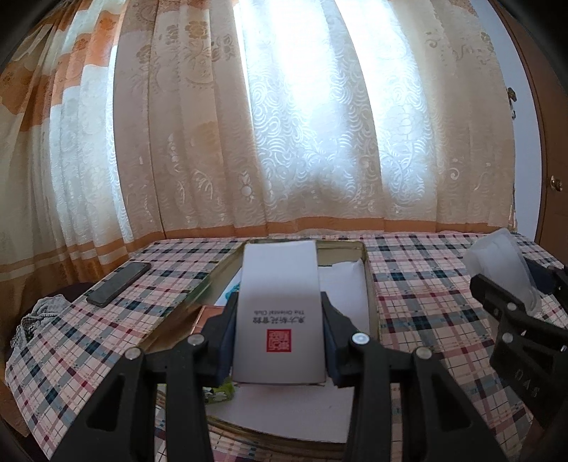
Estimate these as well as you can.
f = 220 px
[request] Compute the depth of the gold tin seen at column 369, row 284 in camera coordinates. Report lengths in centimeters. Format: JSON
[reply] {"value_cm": 25.8}
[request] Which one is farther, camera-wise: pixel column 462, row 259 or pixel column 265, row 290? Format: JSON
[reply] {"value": "pixel column 462, row 259"}
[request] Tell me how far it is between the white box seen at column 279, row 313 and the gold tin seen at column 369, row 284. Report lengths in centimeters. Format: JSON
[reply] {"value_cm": 20.0}
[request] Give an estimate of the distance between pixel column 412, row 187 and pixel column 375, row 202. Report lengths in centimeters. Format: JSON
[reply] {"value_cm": 9.8}
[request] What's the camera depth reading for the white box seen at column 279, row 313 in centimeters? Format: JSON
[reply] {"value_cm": 9.6}
